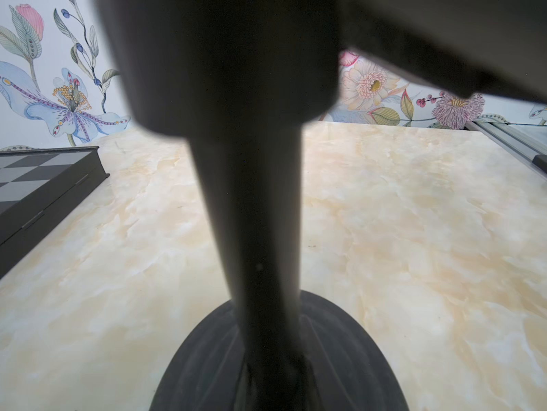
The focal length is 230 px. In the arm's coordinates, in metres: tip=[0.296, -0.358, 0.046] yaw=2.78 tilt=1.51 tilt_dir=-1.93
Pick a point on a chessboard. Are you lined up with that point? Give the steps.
Chessboard: at (16, 191)
Where the gripper would land if lowered straight down: (278, 385)
Gap right in the picture ≈ -0.230 m
Gap up in the picture ≈ 0.122 m
Picture right, in the arm's axes = (cos(yaw), sin(yaw)) = (cos(2.78), sin(2.78)) = (-0.935, 0.354)
Picture up, in the arm's axes = (-sin(yaw), cos(yaw)) = (-0.354, -0.935)
Move = gap right * picture right + gap up * picture up = -0.230 * (-0.935, 0.354) + 0.122 * (-0.354, -0.935) = (0.172, -0.195) m
Target = tip + move = (0.296, -0.358) + (0.172, -0.195) = (0.468, -0.553) m
Length of the move = sqrt(0.172^2 + (-0.195)^2) = 0.260 m
Lined up (within 0.02 m)? 0.260 >= 0.02, so no
